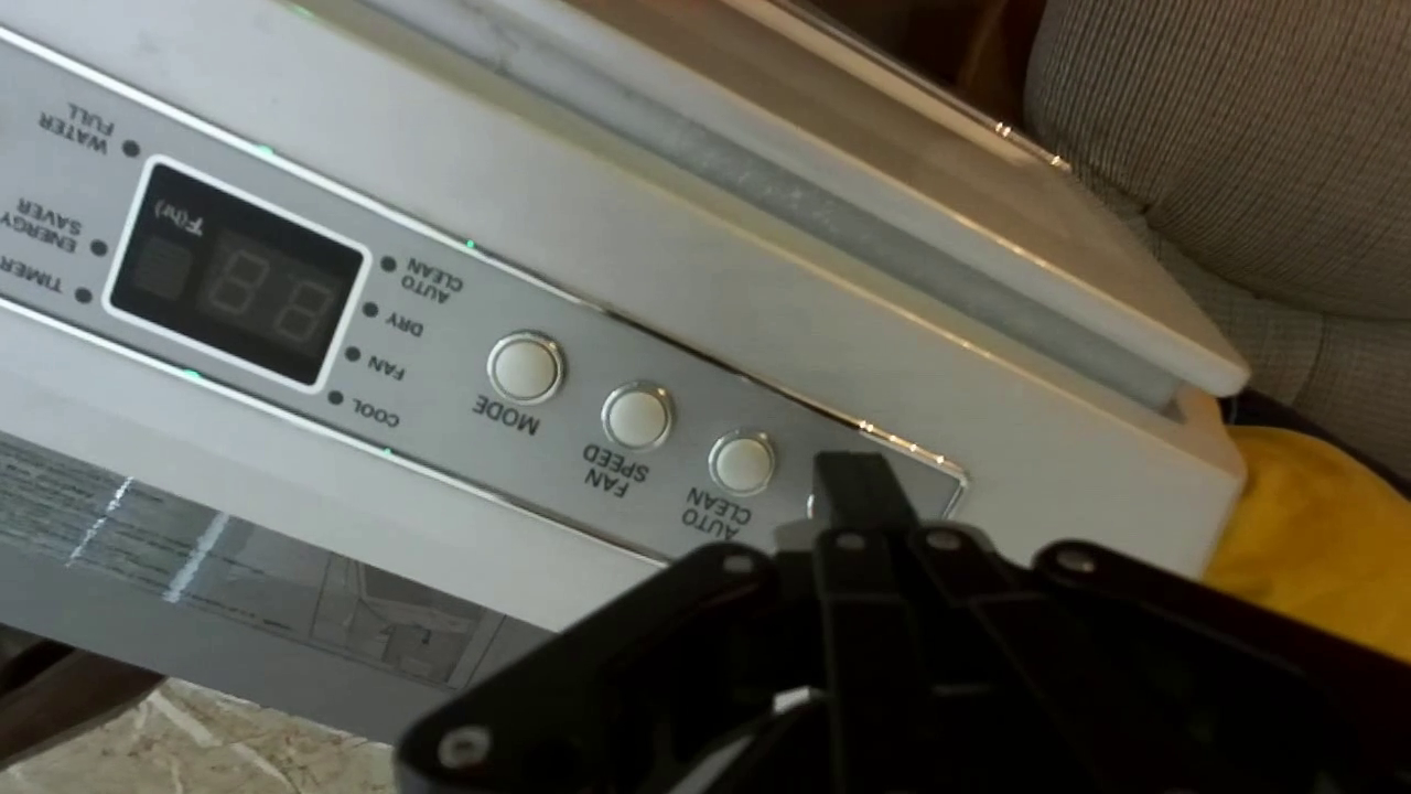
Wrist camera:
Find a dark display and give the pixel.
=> x=237, y=276
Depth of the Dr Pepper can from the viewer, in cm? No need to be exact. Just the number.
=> not in frame
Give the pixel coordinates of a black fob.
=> not found
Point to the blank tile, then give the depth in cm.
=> not visible
